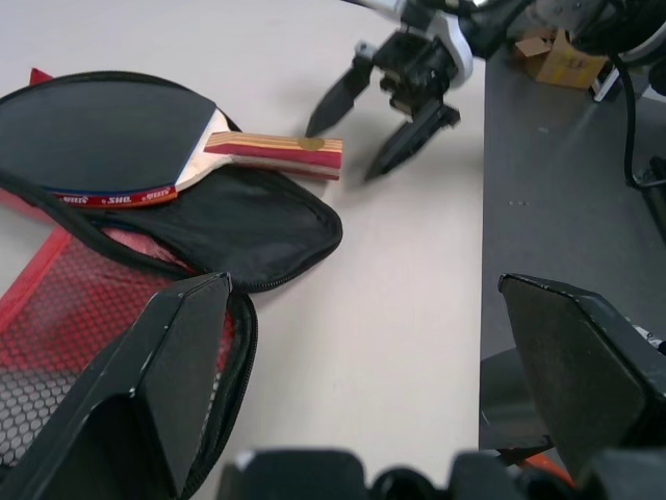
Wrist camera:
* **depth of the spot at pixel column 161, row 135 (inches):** 12
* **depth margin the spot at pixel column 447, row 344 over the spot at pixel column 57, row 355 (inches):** 2
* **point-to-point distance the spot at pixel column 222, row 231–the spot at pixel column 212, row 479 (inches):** 5
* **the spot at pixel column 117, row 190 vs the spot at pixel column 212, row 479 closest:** spot at pixel column 212, row 479
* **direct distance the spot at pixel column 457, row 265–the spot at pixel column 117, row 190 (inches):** 9
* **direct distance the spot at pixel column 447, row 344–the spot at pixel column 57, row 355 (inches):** 8
